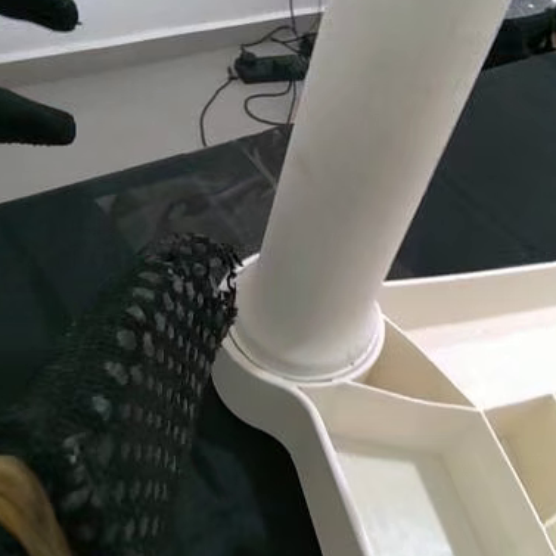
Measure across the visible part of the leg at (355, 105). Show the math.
Actual size ≈ 3.5 cm
Edge pixels: (306, 85), (445, 142)
Size in pixels = √((445 − 306)² + (142 − 85)²) = 150 px
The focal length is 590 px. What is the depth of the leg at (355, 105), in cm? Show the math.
Depth = focal length × actual size / size in pixels = 590 × 3.5 / 150 = 13.8 cm
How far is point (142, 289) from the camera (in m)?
0.076
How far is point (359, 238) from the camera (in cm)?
15.2
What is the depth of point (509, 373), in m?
0.225
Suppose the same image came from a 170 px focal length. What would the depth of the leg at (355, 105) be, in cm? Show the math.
Depth = focal length × actual size / size in pixels = 170 × 3.5 / 150 = 4.0 cm
